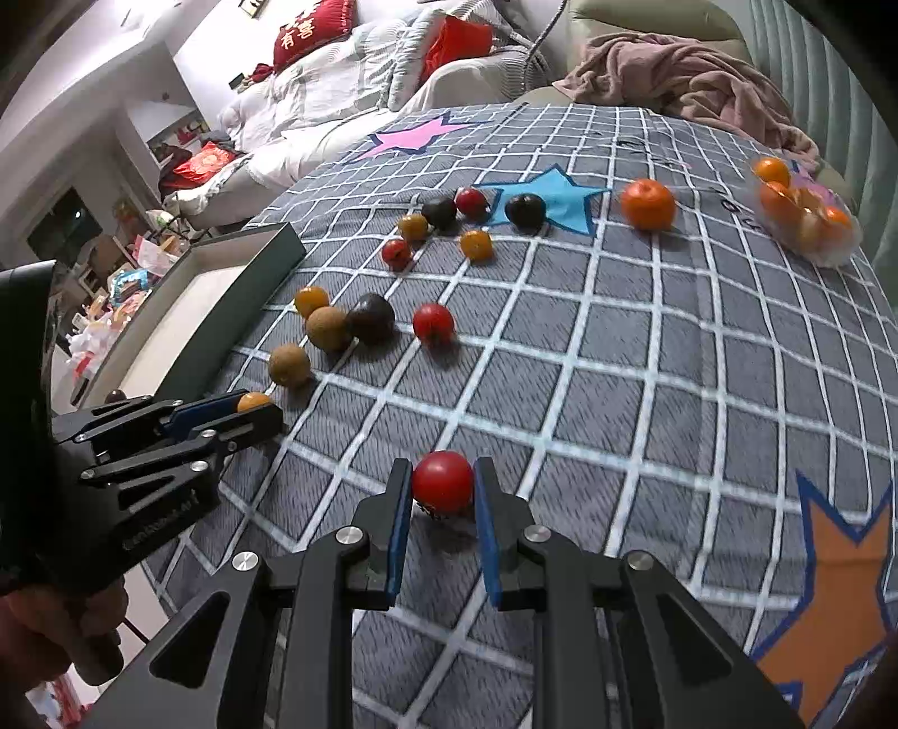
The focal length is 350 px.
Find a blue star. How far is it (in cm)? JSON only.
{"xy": [566, 198], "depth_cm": 21.8}
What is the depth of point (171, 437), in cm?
13.7
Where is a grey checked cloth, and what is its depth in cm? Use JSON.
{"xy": [656, 388], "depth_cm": 13.1}
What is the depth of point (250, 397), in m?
0.167
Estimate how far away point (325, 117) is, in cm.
140.7
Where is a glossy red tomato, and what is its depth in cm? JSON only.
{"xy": [444, 474], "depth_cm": 10.9}
